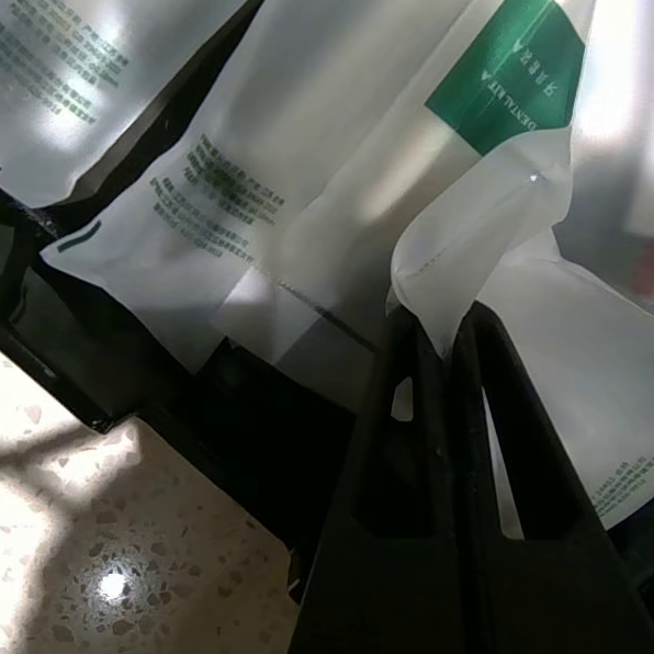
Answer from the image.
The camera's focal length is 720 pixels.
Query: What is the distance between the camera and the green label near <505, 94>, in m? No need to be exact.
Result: ~0.13 meters
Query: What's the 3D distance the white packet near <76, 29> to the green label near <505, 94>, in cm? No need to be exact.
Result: ~8 centimeters
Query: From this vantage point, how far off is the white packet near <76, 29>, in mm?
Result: ~131 millimeters
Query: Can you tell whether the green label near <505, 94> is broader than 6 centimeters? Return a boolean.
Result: false
